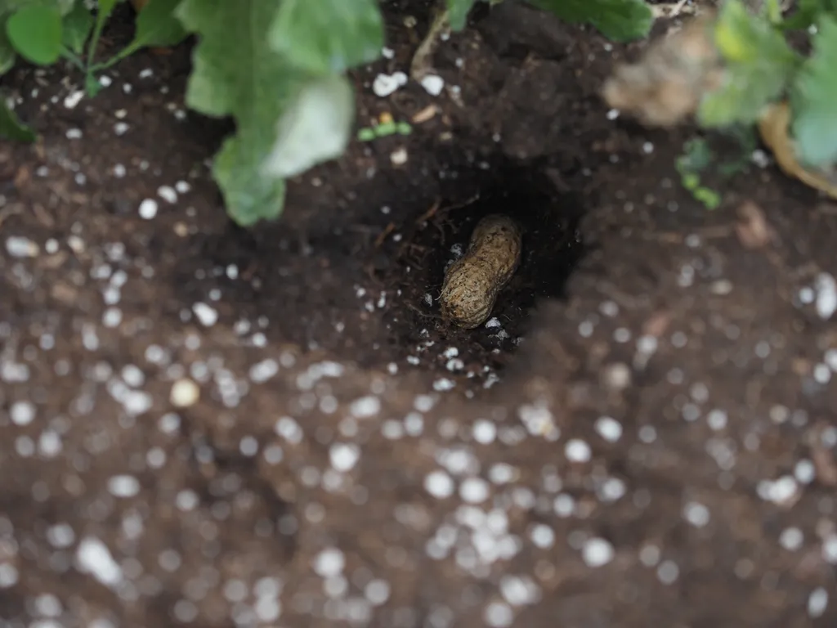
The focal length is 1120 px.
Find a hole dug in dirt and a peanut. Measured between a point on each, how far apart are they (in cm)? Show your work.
Hole dug in dirt: pixel (512, 302), depth ≈ 39.5 cm
Peanut: pixel (481, 271), depth ≈ 37.9 cm
Gap across the image ≈ 1.6 cm
Depth gap = 39.5 − 37.9 = 1.6 cm
Straight-line distance = √(gap across the image² + depth gap²) = √(1.6² + 1.6²) = 2.3 cm
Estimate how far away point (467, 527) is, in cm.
27.5
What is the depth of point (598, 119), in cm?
30.9
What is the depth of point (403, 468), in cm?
27.8
